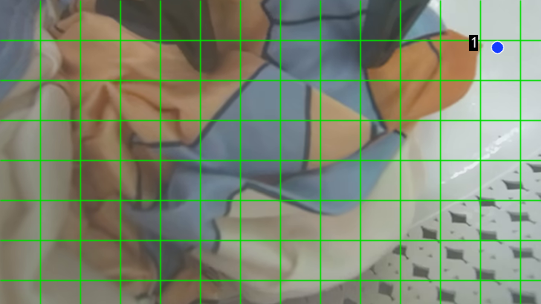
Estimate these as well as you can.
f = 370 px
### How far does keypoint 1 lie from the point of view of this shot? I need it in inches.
6.0 inches

